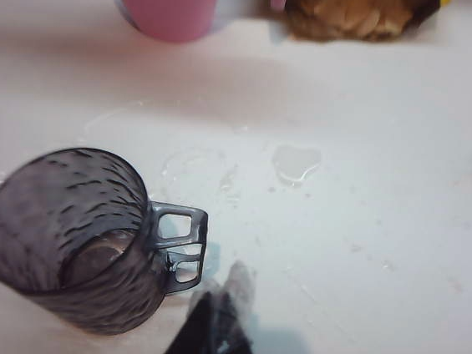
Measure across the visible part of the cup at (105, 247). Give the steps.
Physical size ≈ 12.3 cm
Edge pixels: (2, 183), (176, 291)
Apparent size = sqrt((176 - 2)^2 + (291 - 183)^2) = 205 px
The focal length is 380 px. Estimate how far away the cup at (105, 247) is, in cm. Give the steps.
Depth = focal length * physical size / apparent size = 380 * 12.3 / 205 = 22.8 cm
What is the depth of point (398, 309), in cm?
25.5
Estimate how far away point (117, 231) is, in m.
0.265
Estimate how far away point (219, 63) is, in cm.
38.4
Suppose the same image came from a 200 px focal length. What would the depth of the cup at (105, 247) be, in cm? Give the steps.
Depth = focal length * physical size / apparent size = 200 * 12.3 / 205 = 12.0 cm
